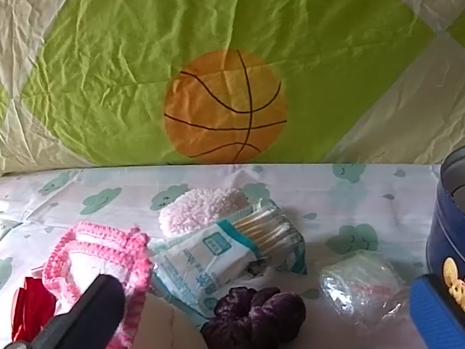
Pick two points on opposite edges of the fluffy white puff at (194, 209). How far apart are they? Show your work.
Physical size ≈ 8.2 cm
Opposite edges: (159, 226), (240, 188)
Apparent size = √((240 − 159)² + (226 − 188)²) = 89 px
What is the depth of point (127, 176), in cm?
44.3
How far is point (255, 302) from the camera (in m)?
0.20
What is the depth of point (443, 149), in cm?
40.5
